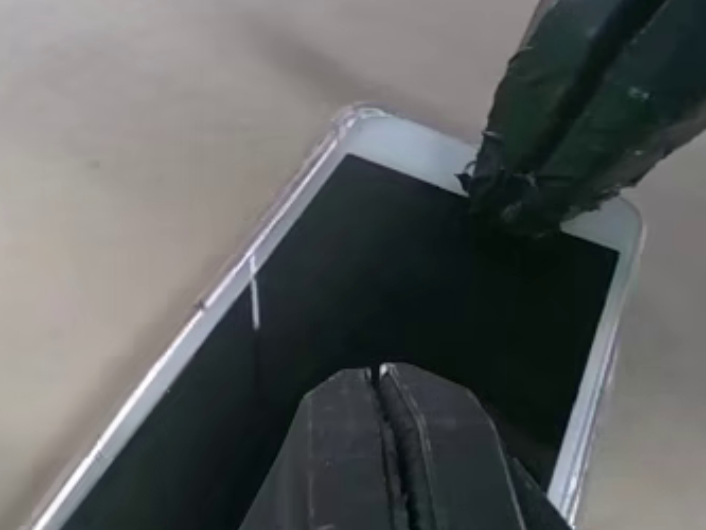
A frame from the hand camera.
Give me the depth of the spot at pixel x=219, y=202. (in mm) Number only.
147

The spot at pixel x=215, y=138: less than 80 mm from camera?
no

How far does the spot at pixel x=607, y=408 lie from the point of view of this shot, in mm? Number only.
136

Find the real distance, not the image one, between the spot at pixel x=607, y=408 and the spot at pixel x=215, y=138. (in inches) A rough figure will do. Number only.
3

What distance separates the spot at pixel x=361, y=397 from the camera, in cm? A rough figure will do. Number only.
9

